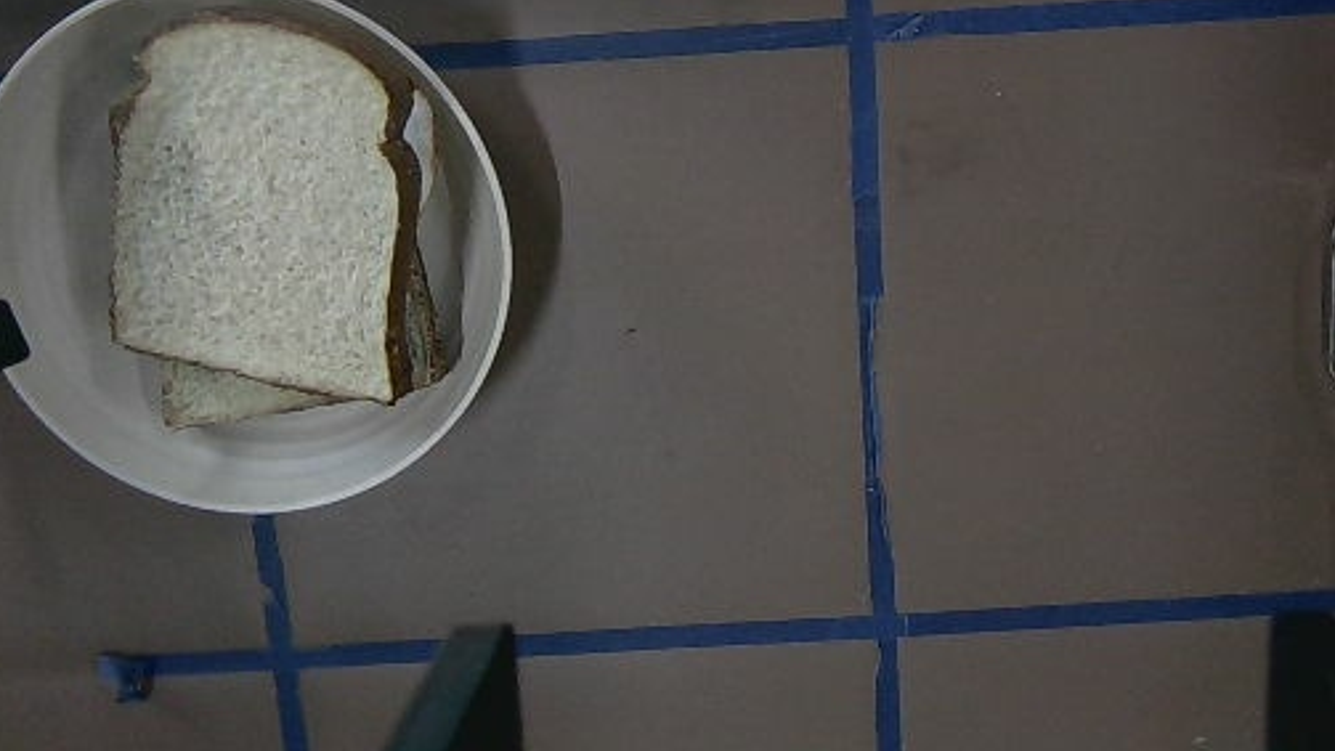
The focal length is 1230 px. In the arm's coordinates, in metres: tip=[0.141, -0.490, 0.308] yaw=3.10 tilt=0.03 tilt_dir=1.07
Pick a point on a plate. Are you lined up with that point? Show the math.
Plate: pixel (35, 176)
Spot straight below the gripper: (837, 258)
Error right in the picture ≈ -0.298 m
Error up in the picture ≈ 0.038 m
Picture right, in the arm's axes = (cos(yaw), sin(yaw)) = (cos(3.10), sin(3.10)) = (-0.999, 0.042)
Picture up, in the arm's axes = (-sin(yaw), cos(yaw)) = (-0.042, -0.999)
Move = error right × picture right + error up × picture up = -0.298 × (-0.999, 0.042) + 0.038 × (-0.042, -0.999) = (0.296, -0.050) m
Target = tip + move = (0.141, -0.490) + (0.296, -0.050) = (0.437, -0.540) m
Distance to move = √(0.296² + (-0.050)²) = 0.300 m
Lined up (within 0.02 m)? 0.300 ≥ 0.02, so no
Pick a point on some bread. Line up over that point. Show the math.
Bread: pixel (266, 168)
Spot straight below the gripper: (837, 258)
Error right in the picture ≈ -0.196 m
Error up in the picture ≈ 0.042 m
Picture right, in the arm's axes = (cos(yaw), sin(yaw)) = (cos(3.10), sin(3.10)) = (-0.999, 0.042)
Picture up, in the arm's axes = (-sin(yaw), cos(yaw)) = (-0.042, -0.999)
Move = error right × picture right + error up × picture up = -0.196 × (-0.999, 0.042) + 0.042 × (-0.042, -0.999) = (0.194, -0.050) m
Target = tip + move = (0.141, -0.490) + (0.194, -0.050) = (0.335, -0.540) m
Distance to move = √(0.194² + (-0.050)²) = 0.200 m
Lined up before moving (within 0.02 m)? 0.200 ≥ 0.02, so no
